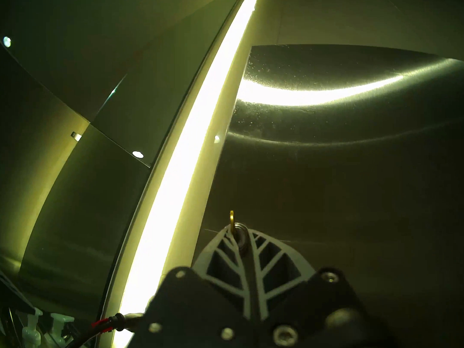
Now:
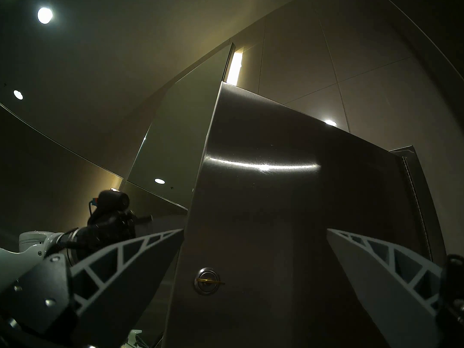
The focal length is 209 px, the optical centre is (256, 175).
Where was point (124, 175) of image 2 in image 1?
[93, 121]
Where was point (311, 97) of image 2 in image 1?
[358, 15]
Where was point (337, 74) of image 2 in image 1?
[388, 0]
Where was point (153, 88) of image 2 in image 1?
[144, 36]
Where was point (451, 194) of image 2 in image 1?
out of view
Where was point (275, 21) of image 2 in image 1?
out of view
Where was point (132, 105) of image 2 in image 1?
[118, 55]
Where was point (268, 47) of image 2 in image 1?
out of view
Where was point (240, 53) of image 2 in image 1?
out of view
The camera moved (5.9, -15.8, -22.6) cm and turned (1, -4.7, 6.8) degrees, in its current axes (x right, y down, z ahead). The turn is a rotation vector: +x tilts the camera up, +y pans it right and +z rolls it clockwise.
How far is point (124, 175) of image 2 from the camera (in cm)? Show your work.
Match in image 1: (93, 121)
Lens distortion: too large to triangulate
Estimated depth ≈ 126.2 cm
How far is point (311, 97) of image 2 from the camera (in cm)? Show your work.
Match in image 1: (358, 15)
Lens distortion: too large to triangulate
Estimated depth ≈ 65.7 cm
